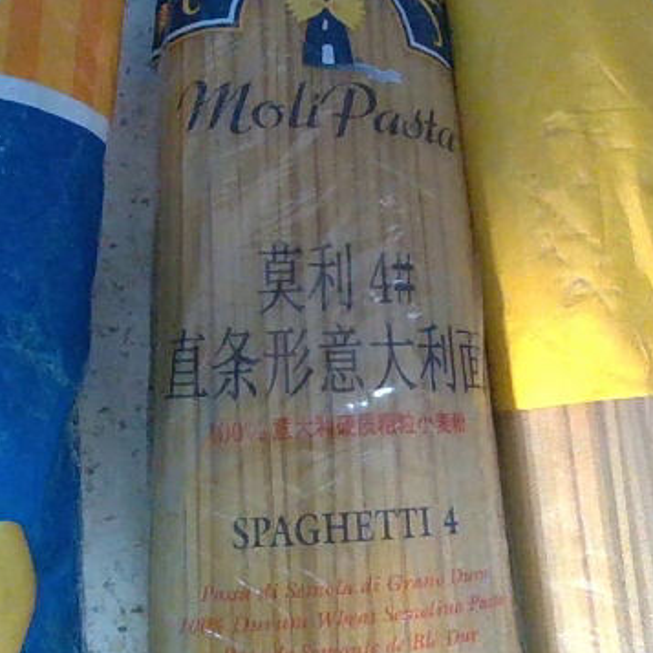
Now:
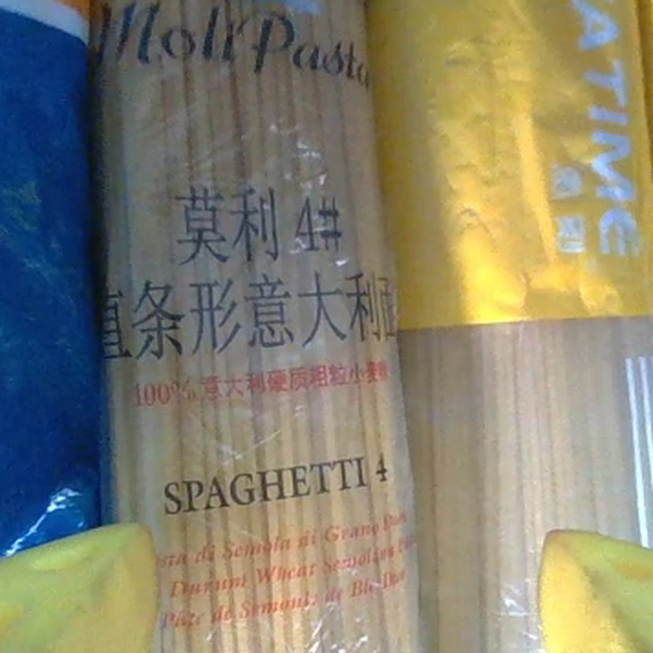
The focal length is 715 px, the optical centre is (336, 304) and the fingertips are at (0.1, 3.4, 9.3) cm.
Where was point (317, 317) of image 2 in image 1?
[387, 366]
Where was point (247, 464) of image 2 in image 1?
[313, 505]
